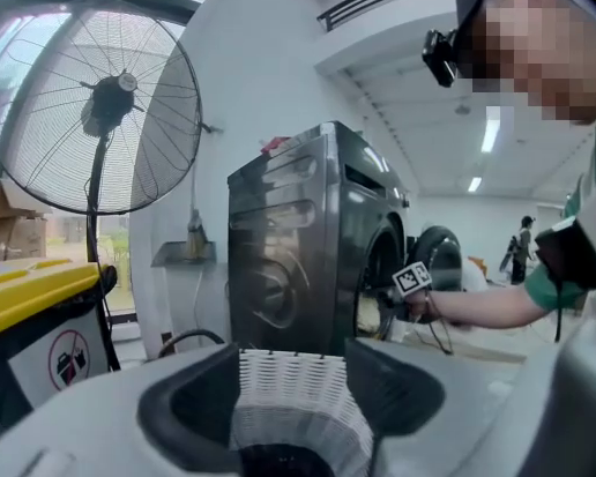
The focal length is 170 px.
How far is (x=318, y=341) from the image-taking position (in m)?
0.324

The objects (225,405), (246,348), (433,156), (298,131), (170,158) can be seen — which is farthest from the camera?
(433,156)

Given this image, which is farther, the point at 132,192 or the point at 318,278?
the point at 132,192

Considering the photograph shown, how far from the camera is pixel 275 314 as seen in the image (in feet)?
1.378

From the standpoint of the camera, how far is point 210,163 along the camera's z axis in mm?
810

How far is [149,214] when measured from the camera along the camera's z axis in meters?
0.614

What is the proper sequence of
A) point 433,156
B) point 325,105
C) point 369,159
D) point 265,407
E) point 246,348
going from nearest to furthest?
point 265,407, point 369,159, point 246,348, point 325,105, point 433,156

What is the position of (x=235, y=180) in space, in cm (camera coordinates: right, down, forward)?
(-22.4, -21.3, 59.7)

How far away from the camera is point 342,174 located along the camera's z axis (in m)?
0.309

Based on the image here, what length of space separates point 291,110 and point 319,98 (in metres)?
0.493

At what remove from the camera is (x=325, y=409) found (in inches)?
9.74

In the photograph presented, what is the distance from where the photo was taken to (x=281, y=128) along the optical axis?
113.7 centimetres

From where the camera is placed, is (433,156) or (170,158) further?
(433,156)

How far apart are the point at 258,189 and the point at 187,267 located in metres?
0.398

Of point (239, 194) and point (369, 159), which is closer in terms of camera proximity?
point (369, 159)

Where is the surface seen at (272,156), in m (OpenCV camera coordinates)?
(-0.066, -0.218, 0.439)

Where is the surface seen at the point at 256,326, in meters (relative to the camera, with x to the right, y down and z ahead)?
(-0.125, 0.270, 0.484)

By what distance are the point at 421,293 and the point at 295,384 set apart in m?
0.365

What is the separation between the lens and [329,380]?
0.835ft

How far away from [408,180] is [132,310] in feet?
18.150

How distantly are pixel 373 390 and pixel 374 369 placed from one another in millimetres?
12

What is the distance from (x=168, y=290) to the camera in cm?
52.9

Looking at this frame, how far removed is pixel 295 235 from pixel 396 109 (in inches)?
118.22
